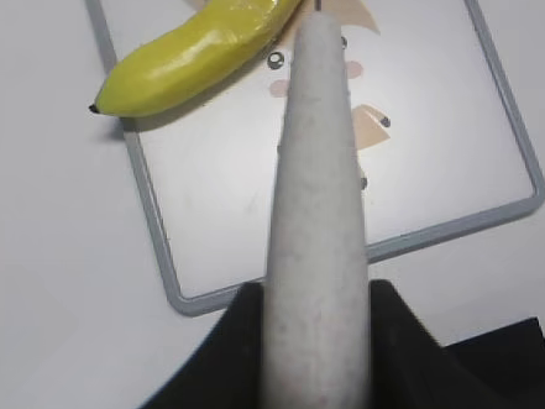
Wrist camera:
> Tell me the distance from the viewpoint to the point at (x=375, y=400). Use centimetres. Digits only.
9.4
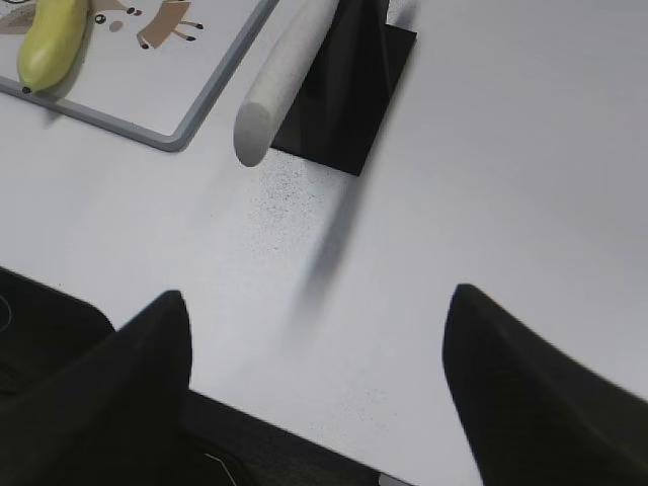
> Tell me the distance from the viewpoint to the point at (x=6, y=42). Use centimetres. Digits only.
42.4
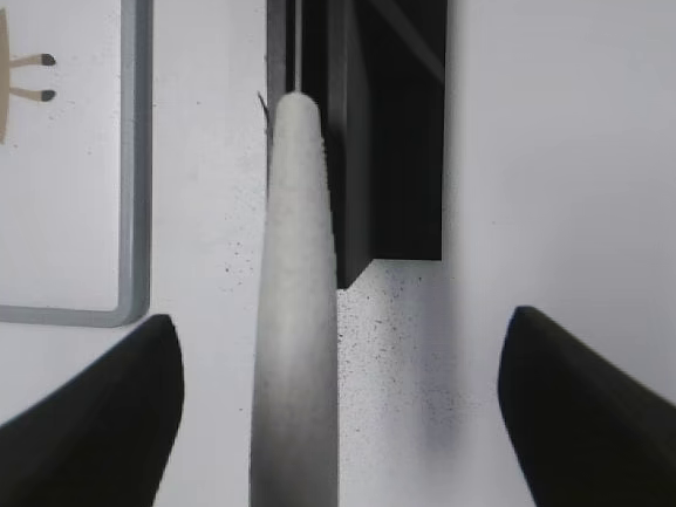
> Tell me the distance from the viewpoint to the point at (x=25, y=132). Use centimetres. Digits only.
26.8
